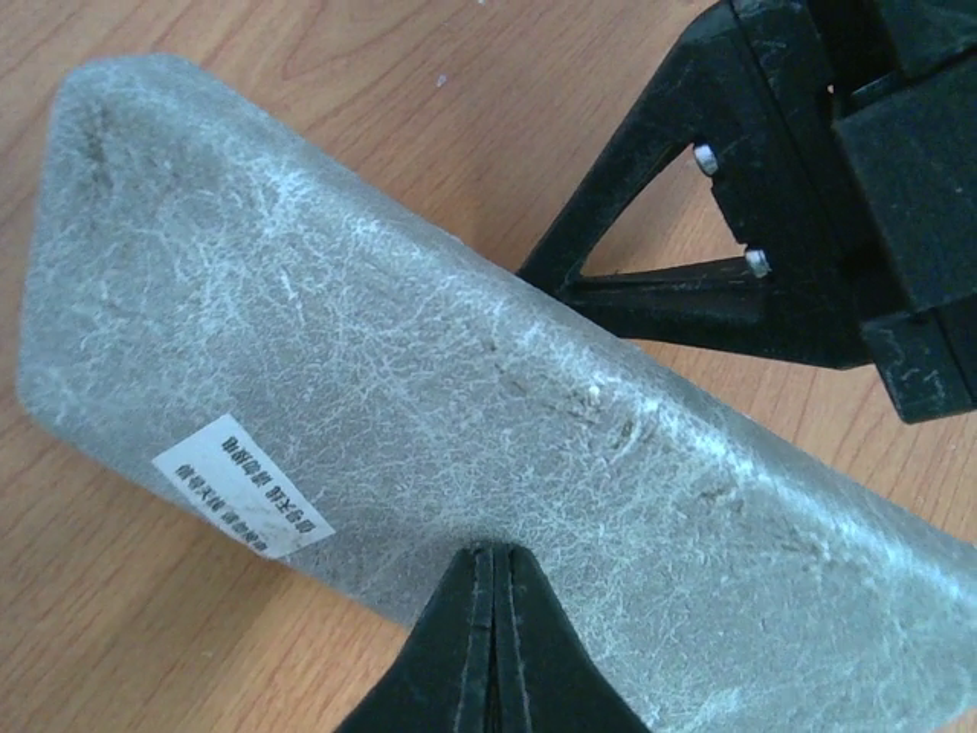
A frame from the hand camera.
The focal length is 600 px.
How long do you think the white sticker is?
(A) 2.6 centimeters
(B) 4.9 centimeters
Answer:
A
